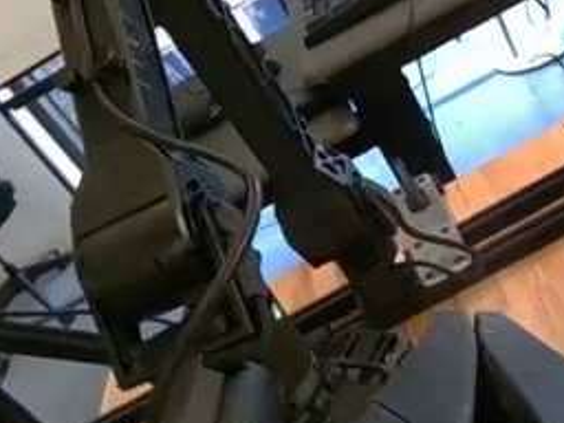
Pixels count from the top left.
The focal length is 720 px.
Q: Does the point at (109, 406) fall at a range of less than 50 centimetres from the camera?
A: no
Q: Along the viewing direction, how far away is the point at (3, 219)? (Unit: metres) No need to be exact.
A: 3.30 metres
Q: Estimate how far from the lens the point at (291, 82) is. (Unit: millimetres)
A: 1038 millimetres
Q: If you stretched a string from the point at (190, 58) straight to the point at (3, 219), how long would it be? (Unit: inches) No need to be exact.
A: 117 inches
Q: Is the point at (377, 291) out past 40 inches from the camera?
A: no
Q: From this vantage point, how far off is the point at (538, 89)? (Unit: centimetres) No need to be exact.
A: 256 centimetres
